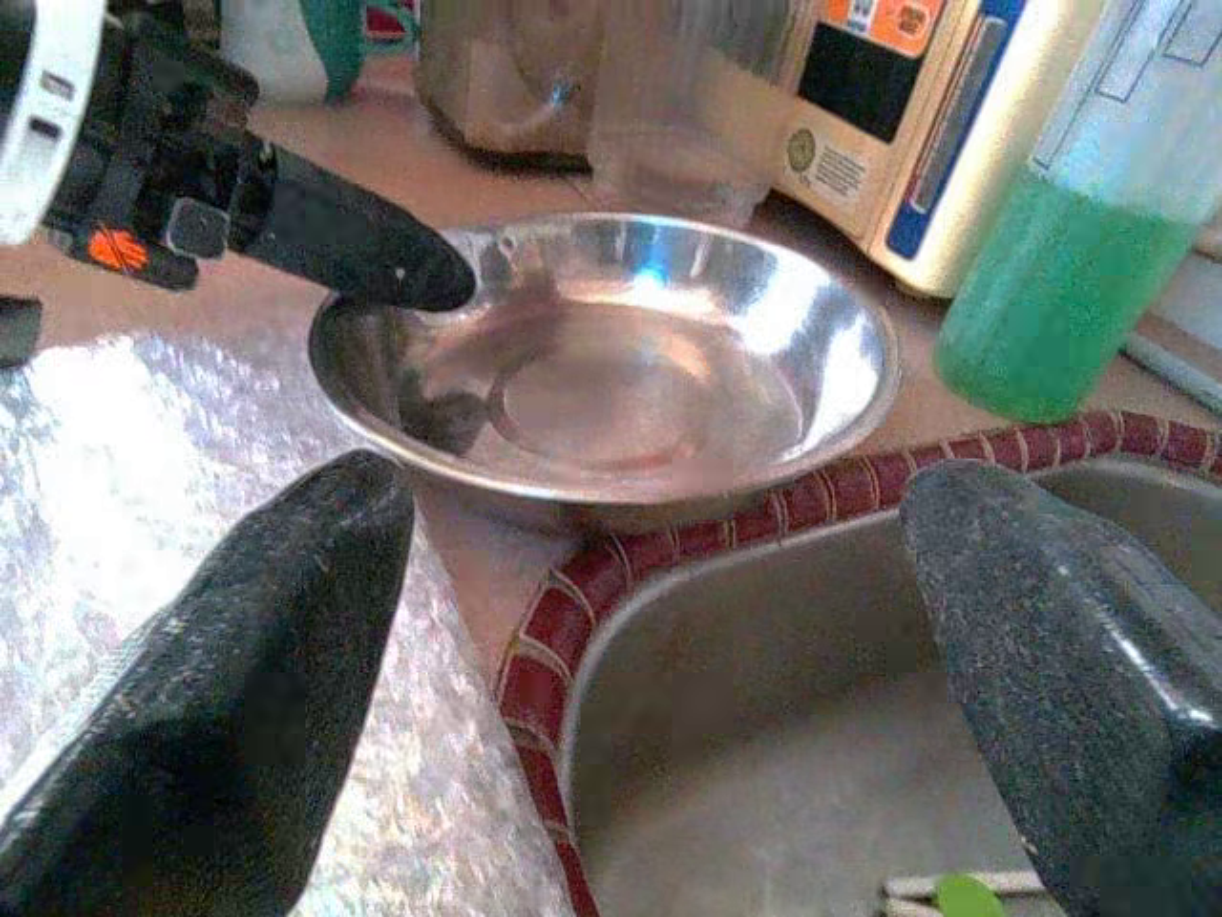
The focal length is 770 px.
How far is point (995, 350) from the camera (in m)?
0.289
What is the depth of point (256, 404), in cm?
20.0
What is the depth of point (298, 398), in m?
0.205
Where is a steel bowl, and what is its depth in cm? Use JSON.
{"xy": [642, 371], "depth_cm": 26.5}
